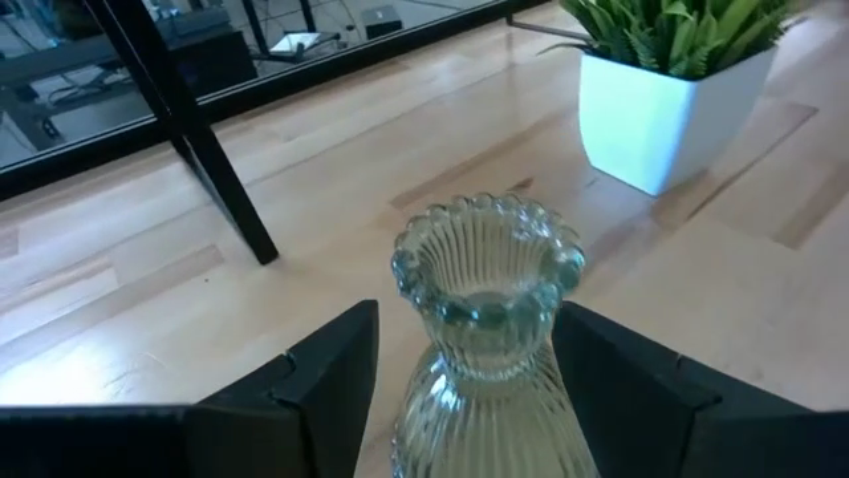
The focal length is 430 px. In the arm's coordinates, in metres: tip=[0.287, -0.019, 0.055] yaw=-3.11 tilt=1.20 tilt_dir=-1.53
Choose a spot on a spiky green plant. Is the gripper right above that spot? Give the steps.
Spiky green plant: pixel (682, 39)
Spot straight below the gripper: (465, 368)
Gap right in the image: about 0.099 m
Gap up in the image: about 0.124 m
Image right, in the arm's axes = (cos(yaw), sin(yaw)) = (cos(-3.11), sin(-3.11)) = (-1.000, -0.032)
Image up, in the arm's axes = (-sin(yaw), cos(yaw)) = (0.032, -1.000)
Move = gap right * image right + gap up * image up = 0.099 * (-1.000, -0.032) + 0.124 * (0.032, -1.000) = (-0.095, -0.127) m
New position = tip + move = (0.287, -0.019) + (-0.095, -0.127) = (0.192, -0.146) m
Length of the move = sqrt((-0.095)^2 + (-0.127)^2) = 0.159 m
Lined up (within 0.02 m)? 0.159 >= 0.02, so no
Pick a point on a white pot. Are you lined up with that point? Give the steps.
White pot: pixel (661, 121)
Spot straight below the gripper: (465, 368)
Gap right in the image: about 0.100 m
Gap up in the image: about 0.121 m
Image right, in the arm's axes = (cos(yaw), sin(yaw)) = (cos(-3.11), sin(-3.11)) = (-1.000, -0.032)
Image up, in the arm's axes = (-sin(yaw), cos(yaw)) = (0.032, -1.000)
Move = gap right * image right + gap up * image up = 0.100 * (-1.000, -0.032) + 0.121 * (0.032, -1.000) = (-0.096, -0.124) m
New position = tip + move = (0.287, -0.019) + (-0.096, -0.124) = (0.191, -0.143) m
Length of the move = sqrt((-0.096)^2 + (-0.124)^2) = 0.157 m
Lined up (within 0.02 m)? 0.157 >= 0.02, so no
